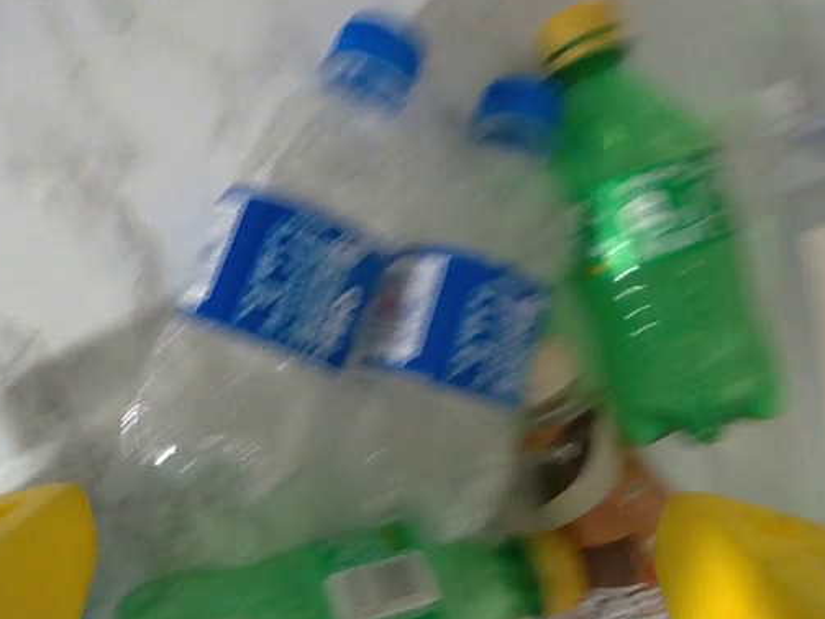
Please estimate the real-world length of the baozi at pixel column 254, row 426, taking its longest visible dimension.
No baozi in this image.
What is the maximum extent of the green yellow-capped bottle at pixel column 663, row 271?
About 0.161 m.
